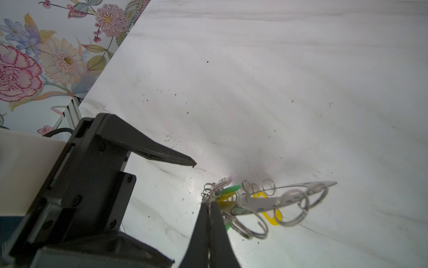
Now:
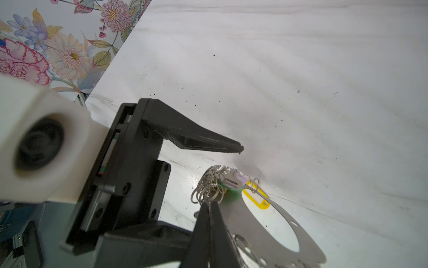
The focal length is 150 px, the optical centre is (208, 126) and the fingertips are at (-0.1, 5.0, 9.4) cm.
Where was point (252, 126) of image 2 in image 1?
[245, 136]
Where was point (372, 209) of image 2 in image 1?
[369, 229]
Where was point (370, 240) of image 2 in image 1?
[367, 262]
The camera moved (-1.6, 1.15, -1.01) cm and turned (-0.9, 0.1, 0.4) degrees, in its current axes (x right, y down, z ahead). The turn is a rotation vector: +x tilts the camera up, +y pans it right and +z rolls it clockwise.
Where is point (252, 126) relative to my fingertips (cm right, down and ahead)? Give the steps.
Match in image 1: (245, 136)
Lens distortion: small
Without the rotation = (245, 136) rotated by (0.9, -0.1, -0.4) degrees = (245, 133)
Parallax in x = 245 − 252 = -7 px, too small to triangulate
Estimated depth ≈ 27.6 cm
Right of the camera = (x − centre x) × depth ÷ focal length = (252 − 208) × 27.6 ÷ 150 = 8.1 cm
Down from the camera = (y − centre y) × depth ÷ focal length = (126 − 126) × 27.6 ÷ 150 = 0.0 cm
From the fingertips = (right, down, depth) − fingertips = (8.1, 0.0, 27.6) − (-0.1, 5.0, 9.4) = (8.2, -5.0, 18.2) cm
If I closed now, would that point be between the fingertips? no
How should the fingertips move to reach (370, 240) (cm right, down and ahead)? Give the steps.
Match in image 1: (367, 262)
Lens distortion: small
Without the rotation = (367, 262) rotated by (0.9, -0.1, -0.4) degrees = (365, 256)
Parallax in y = 256 − 240 = 16 px
Pixels from centre = 256 − 126 = 130 px
Depth = (focal length × move down − pixels from centre × move ahead) ÷ parallax = (150 × 1.15 − 130 × (-1.01)) ÷ 16 = (172.5 − (-131.3)) ÷ 16 = 303.8 ÷ 16 = 19.0 cm
Right of the camera ≈ 20.6 cm
Down from the camera ≈ 13.5 cm
From the fingertips = (right, down, depth) − fingertips = (20.6, 13.5, 19.0) − (-0.1, 5.0, 9.4) = (20.7, 8.5, 9.6) cm
If I closed now, would that point be between the fingertips? no
